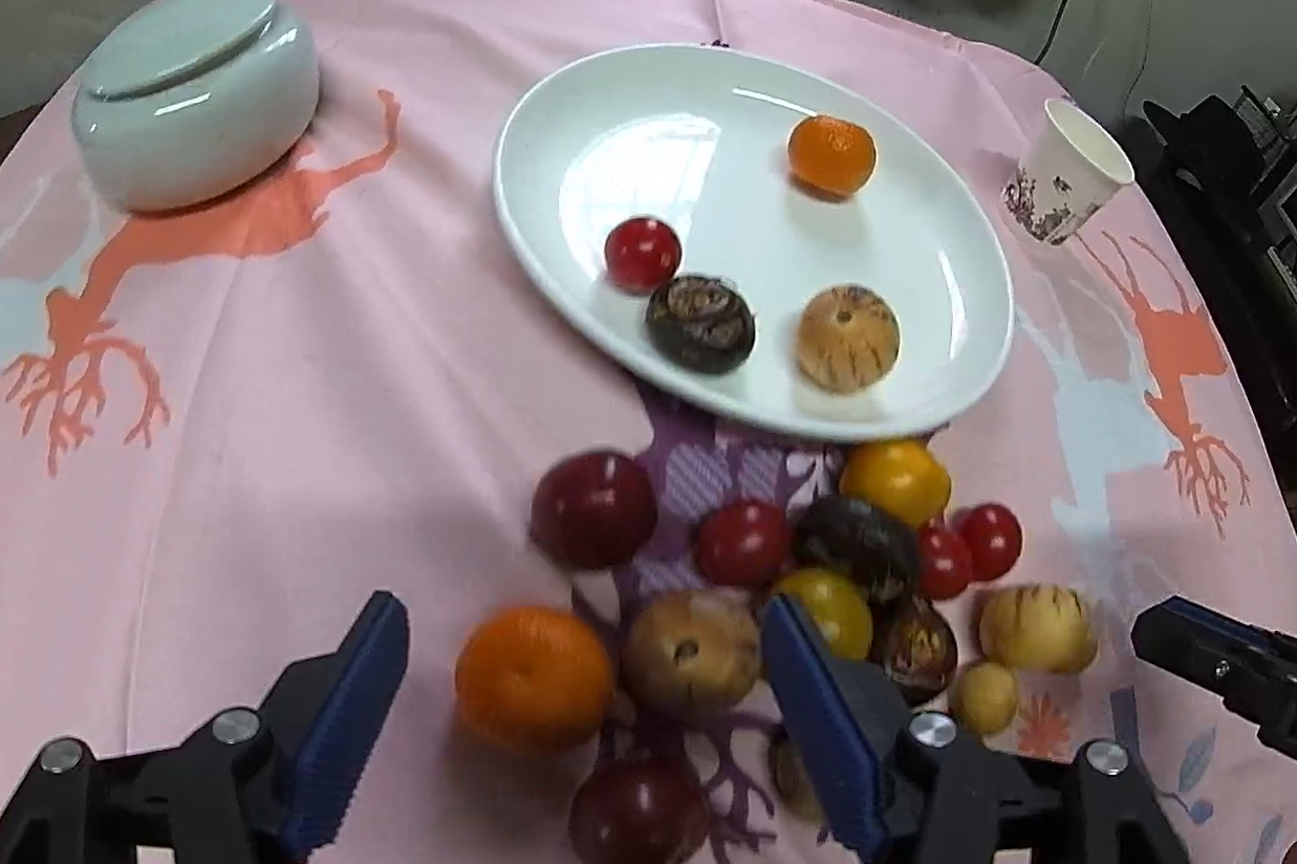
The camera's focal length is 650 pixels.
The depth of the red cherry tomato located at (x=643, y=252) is 24 cm.
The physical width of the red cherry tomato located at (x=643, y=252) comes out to 3 cm.
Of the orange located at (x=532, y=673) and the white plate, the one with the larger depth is the white plate.
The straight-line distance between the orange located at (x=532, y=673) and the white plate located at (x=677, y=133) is 28 cm.
